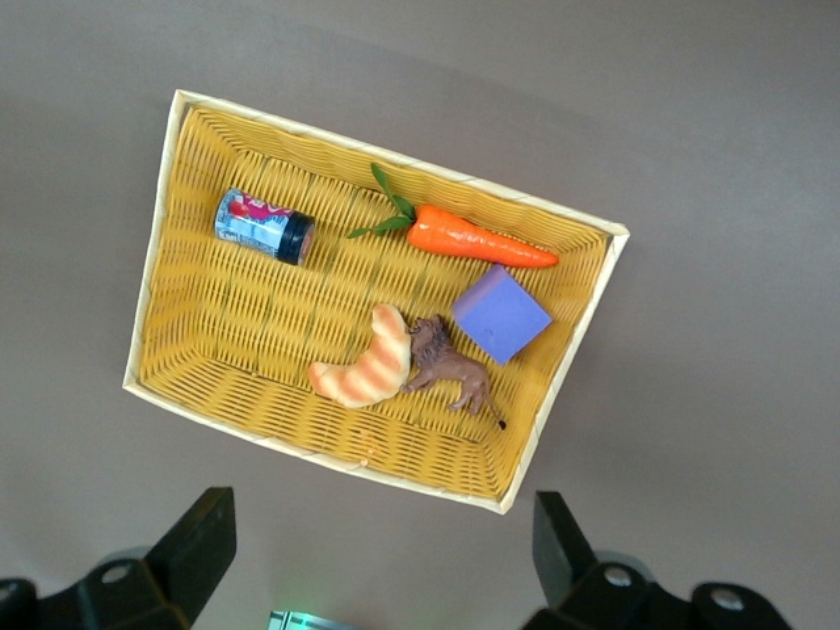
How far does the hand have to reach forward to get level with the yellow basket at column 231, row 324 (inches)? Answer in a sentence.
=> Projected onto the approach axis, the distance from the fingertips to the yellow basket comes to 14.2 in.
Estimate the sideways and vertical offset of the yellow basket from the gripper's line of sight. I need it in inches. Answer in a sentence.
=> Relative to where the gripper currently aims, the yellow basket lies 7.2 in to the left and 0.4 in up.
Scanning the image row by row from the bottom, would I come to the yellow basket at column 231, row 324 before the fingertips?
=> No.
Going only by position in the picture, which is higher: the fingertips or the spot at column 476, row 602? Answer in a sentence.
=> In the picture, the fingertips appear higher than the spot at column 476, row 602.
